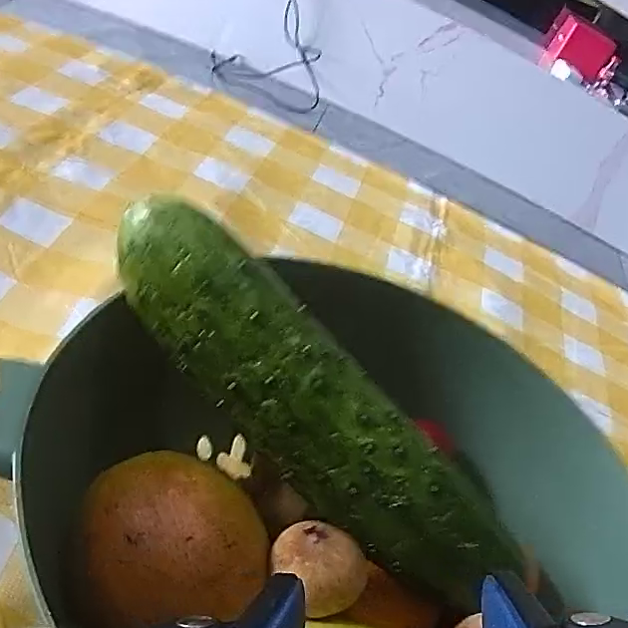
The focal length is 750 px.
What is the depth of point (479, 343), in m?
0.271
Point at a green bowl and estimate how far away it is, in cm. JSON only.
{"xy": [61, 419], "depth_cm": 17.6}
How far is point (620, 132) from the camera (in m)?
1.590
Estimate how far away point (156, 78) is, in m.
0.470
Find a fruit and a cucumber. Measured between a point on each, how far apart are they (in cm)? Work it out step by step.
Fruit: at (171, 540), depth: about 18.0 cm
Cucumber: at (216, 306), depth: about 18.3 cm
Difference in the image plane: about 6.0 cm
Depth difference = 18.3 - 18.0 = 0.3 cm
Straight-line distance = sqrt(difference in the image plane^2 + depth difference^2) = sqrt(6.0^2 + 0.3^2) = 6.0 cm
